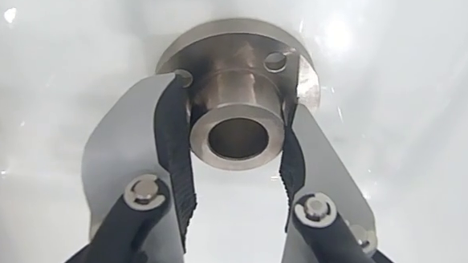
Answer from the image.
Not the length, the width: how wide is the metal bushing at (244,74)?

4.1 cm.

Give me the range from the camera to the metal bushing at (244,74).

12.1 cm.

